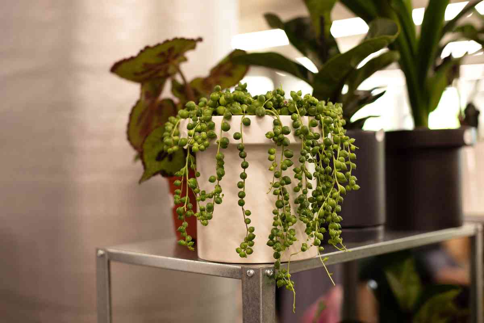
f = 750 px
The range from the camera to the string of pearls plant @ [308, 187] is 68 cm.
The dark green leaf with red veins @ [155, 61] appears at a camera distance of 81 cm.
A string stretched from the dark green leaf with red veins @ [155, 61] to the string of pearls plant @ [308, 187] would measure 24 cm.
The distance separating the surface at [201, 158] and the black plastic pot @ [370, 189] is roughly 25 cm.
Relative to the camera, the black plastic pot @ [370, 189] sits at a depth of 87 cm.
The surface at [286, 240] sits 67 cm from the camera.
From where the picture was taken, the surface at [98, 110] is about 95 cm away.
